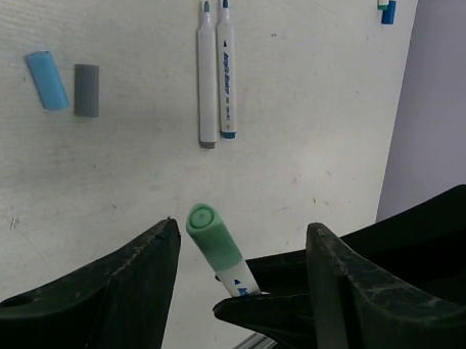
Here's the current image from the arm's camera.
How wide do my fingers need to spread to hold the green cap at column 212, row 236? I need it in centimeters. Roughly 1.2 centimeters.
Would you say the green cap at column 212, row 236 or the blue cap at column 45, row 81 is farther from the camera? The blue cap.
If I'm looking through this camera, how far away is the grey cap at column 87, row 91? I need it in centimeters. Roughly 23.5 centimeters.
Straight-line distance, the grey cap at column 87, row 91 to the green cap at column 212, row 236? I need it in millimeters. Roughly 146 millimeters.
